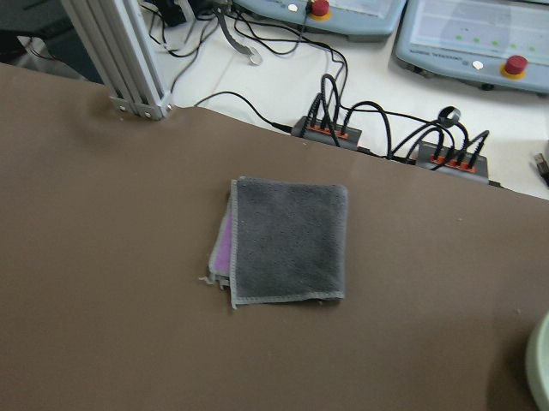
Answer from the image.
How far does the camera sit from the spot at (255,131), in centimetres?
Around 46.7 cm.

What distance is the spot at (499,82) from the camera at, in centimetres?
Around 60.0 cm.

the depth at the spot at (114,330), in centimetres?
Around 36.4 cm.

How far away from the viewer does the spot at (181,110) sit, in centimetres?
Around 48.0 cm.

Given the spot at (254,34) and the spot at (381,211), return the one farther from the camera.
The spot at (254,34).

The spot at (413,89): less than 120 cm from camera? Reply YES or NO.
YES.

